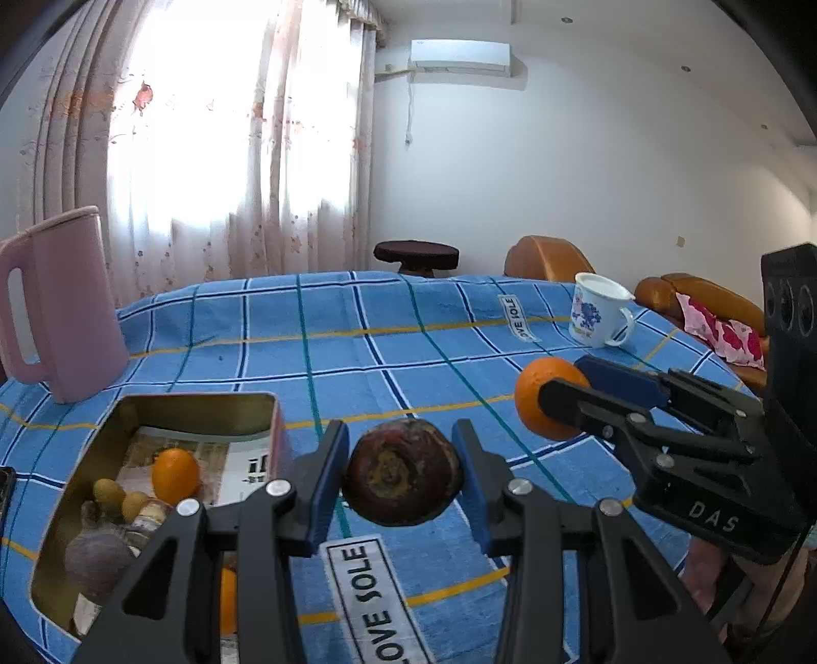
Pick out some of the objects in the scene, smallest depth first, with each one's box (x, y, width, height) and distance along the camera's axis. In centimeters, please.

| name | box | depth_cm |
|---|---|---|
| white floral mug | [569, 273, 66, 74] | 38.6 |
| brown leather sofa | [504, 235, 91, 47] | 132.4 |
| dark round stool | [373, 240, 86, 38] | 202.3 |

